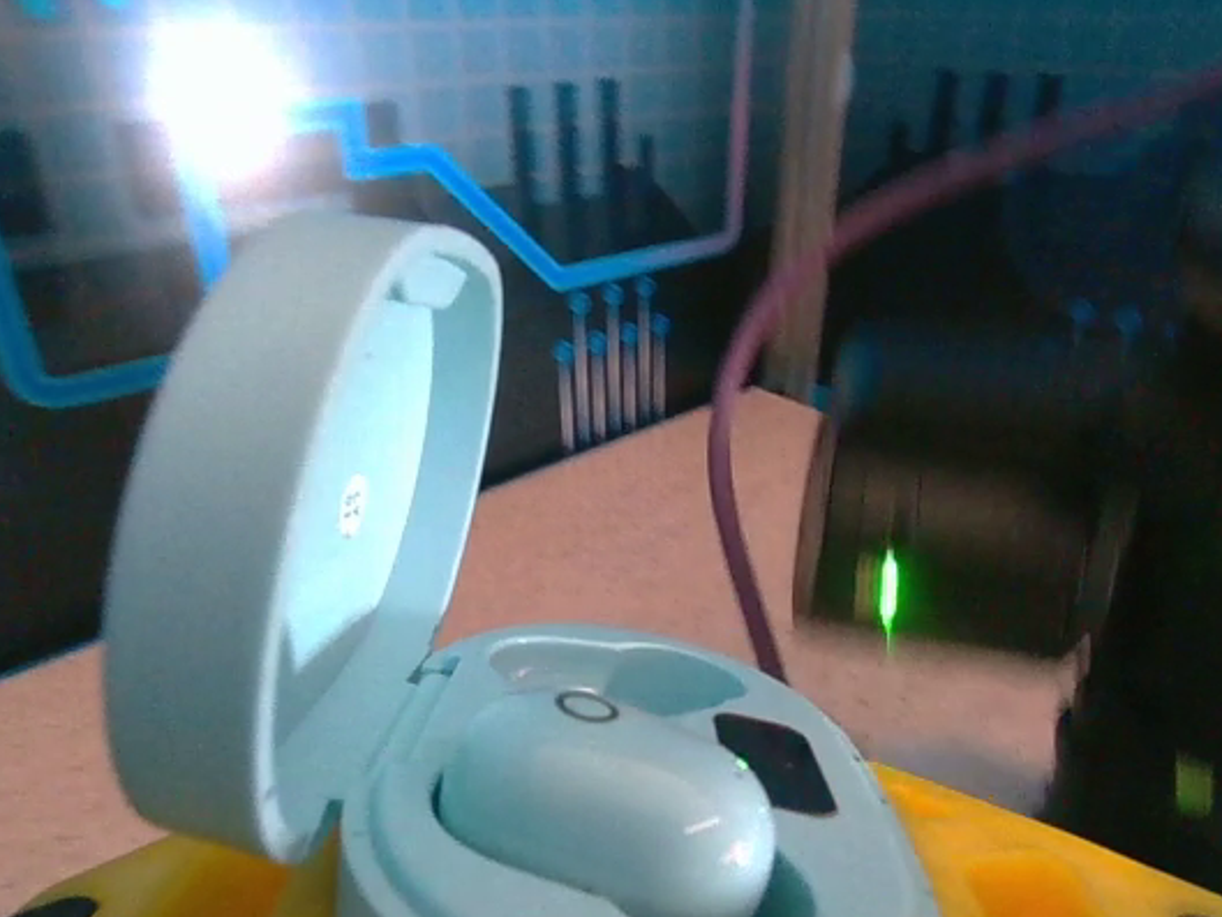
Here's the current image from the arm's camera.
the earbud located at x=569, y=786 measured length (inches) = 0.8
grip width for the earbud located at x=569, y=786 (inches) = 0.5
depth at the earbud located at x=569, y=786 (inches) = 2.1
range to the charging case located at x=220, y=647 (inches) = 1.8
